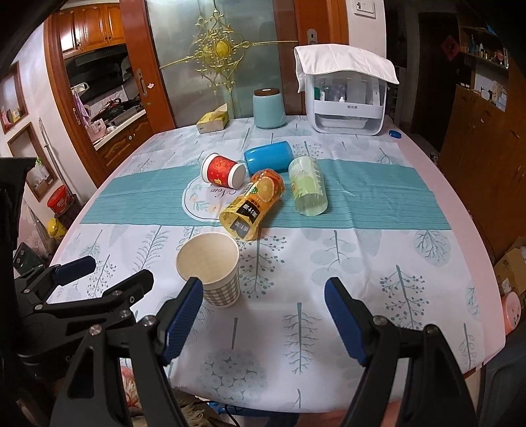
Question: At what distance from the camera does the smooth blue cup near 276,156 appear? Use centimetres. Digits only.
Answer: 41.7

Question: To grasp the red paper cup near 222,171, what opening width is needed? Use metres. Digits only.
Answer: 0.060

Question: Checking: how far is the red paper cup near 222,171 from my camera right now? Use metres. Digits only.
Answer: 0.393

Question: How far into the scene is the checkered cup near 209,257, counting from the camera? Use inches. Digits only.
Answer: 9.3

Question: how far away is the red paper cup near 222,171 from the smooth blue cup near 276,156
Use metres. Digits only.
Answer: 0.122

